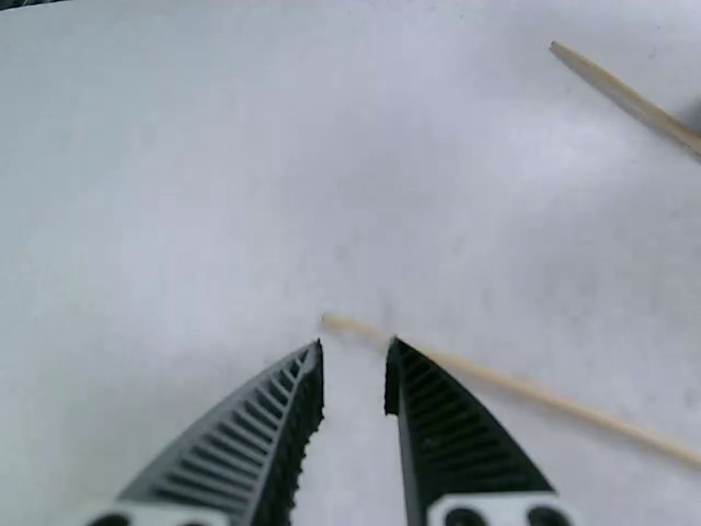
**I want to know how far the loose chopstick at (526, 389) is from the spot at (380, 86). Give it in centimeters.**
19

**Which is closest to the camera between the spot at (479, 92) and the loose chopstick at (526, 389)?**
loose chopstick at (526, 389)

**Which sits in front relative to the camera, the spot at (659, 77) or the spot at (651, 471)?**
spot at (651, 471)

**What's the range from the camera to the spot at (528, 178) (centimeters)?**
25

